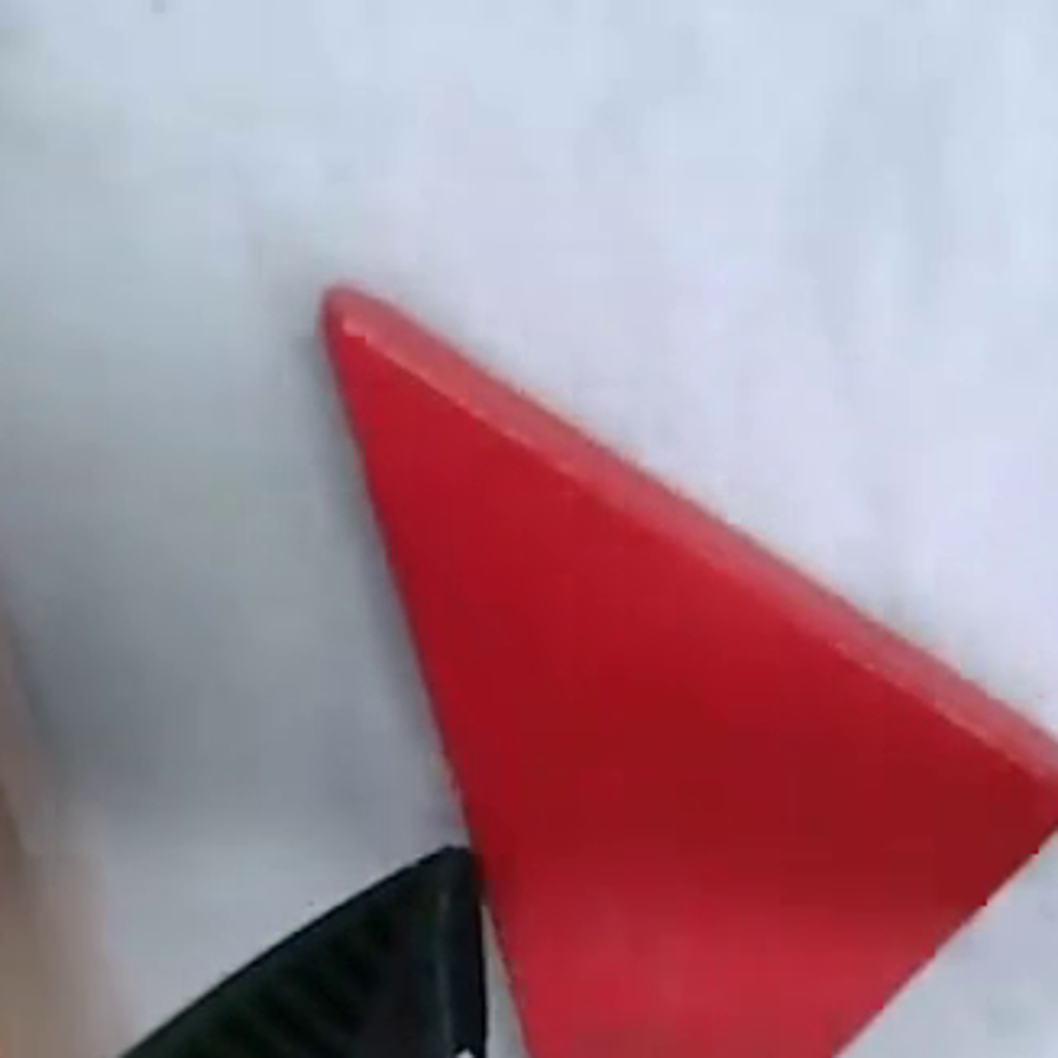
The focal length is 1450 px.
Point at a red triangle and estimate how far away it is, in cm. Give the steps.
Location: (684, 797)
Edges: (458, 790), (930, 654)
Span in the image = √((930 − 458)² + (790 − 654)²) = 491 px
Physical span ≈ 4.0 cm
Distance = focal length × physical span / span in the image = 1450 × 4.0 / 491 = 11.8 cm
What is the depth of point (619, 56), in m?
0.100
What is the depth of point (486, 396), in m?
0.107
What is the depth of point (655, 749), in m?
0.116
